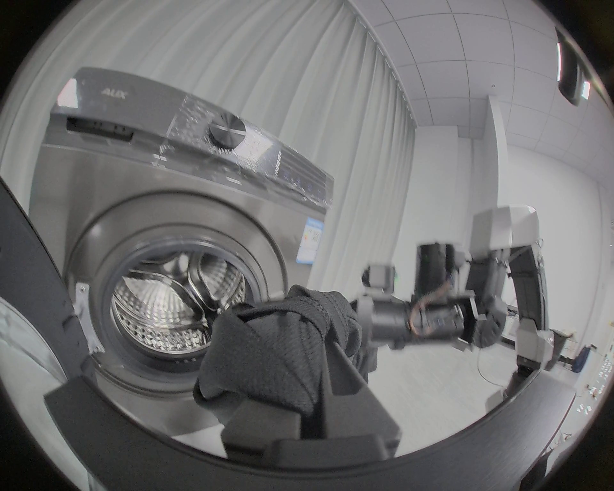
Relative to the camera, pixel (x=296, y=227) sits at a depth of 379 mm.
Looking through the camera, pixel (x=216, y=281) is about 570 mm away.
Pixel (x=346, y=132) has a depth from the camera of 1017 mm.
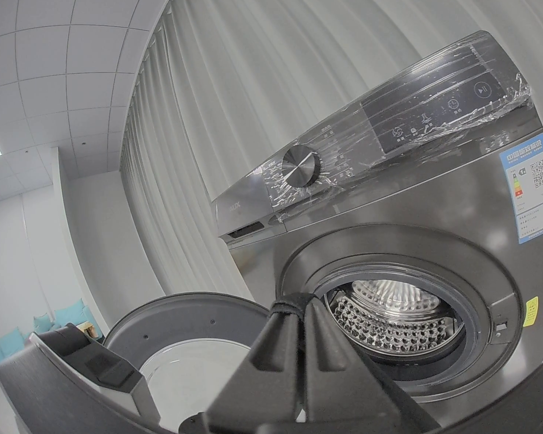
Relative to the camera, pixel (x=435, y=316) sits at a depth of 427 mm.
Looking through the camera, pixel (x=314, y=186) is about 257 mm away.
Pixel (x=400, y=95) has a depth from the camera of 156 mm.
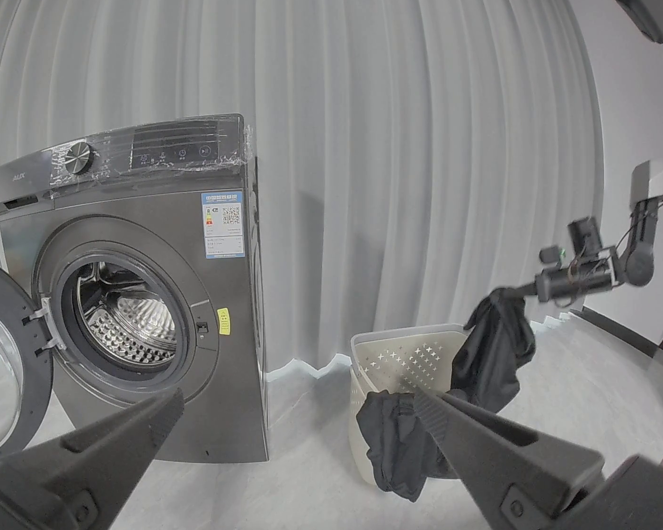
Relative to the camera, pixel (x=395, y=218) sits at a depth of 894 mm.
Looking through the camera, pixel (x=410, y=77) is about 770 mm away.
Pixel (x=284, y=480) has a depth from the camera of 526 mm.
